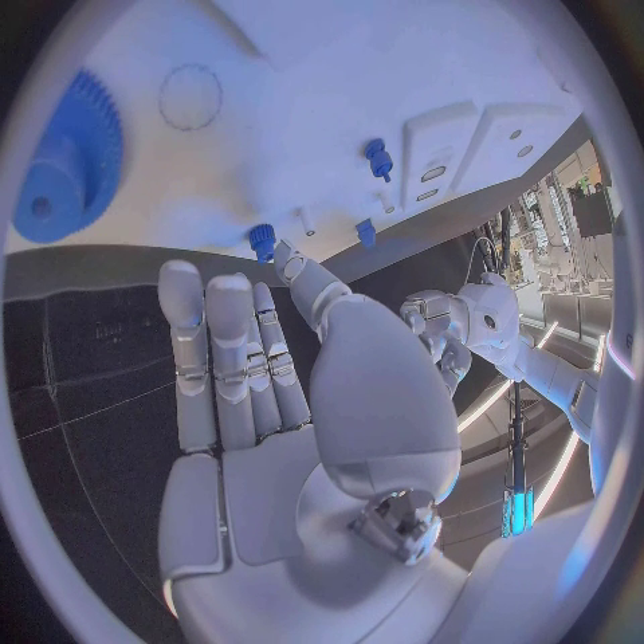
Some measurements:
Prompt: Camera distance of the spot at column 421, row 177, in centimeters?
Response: Approximately 11.9 cm

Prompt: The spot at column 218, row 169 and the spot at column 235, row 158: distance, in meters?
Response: Approximately 0.010 m

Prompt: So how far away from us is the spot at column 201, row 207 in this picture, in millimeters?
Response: Approximately 88 mm

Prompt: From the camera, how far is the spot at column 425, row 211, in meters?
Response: Approximately 0.216 m

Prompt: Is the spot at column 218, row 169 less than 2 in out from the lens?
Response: No

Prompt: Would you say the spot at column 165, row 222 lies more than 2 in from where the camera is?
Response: Yes

